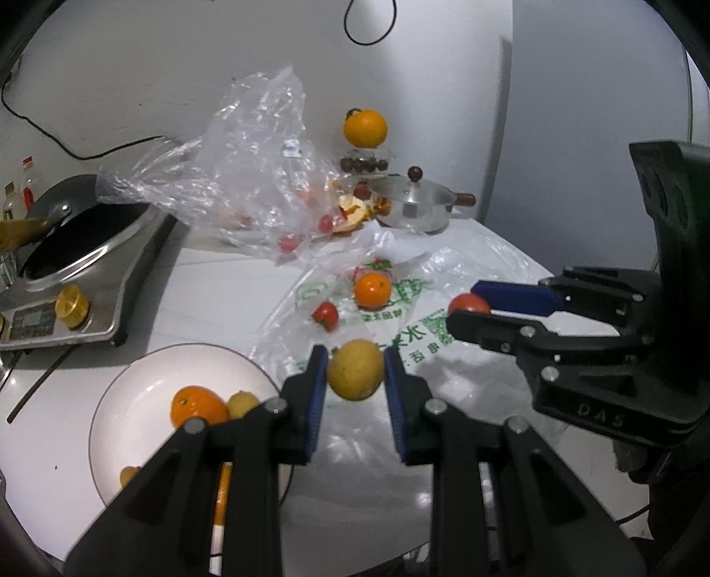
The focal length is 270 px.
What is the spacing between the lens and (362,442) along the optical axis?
0.594 ft

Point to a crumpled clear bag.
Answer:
(249, 178)

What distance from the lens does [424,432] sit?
71mm

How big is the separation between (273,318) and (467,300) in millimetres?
173

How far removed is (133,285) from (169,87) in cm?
47.1

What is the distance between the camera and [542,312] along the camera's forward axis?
0.436ft

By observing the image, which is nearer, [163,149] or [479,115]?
[163,149]

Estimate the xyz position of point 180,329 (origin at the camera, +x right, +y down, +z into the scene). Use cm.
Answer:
(-19.3, 4.7, 25.7)

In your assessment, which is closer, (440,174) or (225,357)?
(225,357)

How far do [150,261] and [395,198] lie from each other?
1.326 ft

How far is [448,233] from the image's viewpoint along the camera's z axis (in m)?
0.485

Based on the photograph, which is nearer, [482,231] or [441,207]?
[441,207]

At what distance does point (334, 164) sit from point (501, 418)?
1.891 feet

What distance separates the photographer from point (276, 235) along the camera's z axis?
0.367 m

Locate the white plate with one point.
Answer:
[133,400]

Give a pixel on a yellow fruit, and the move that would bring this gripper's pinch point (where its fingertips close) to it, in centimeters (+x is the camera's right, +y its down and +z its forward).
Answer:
[355, 369], offset (0.1, -0.2, -2.6)

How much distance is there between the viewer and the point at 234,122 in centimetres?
26.8

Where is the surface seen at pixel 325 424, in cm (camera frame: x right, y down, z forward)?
(-2.2, 10.6, 19.2)

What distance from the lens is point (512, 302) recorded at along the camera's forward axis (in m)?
0.143

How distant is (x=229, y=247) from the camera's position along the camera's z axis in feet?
1.318
